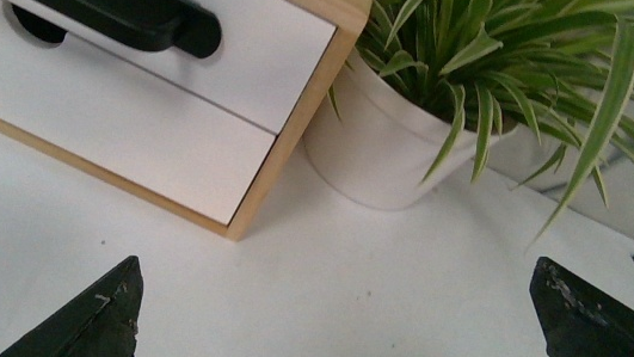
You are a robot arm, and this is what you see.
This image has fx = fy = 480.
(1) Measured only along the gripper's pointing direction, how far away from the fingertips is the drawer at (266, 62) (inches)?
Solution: 7.1
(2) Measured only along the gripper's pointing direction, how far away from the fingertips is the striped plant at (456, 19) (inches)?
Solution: 11.7
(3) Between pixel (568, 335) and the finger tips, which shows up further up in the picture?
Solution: The finger tips
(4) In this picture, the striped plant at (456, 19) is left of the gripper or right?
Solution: right
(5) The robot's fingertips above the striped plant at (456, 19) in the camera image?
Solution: No
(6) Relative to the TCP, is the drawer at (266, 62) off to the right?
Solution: No
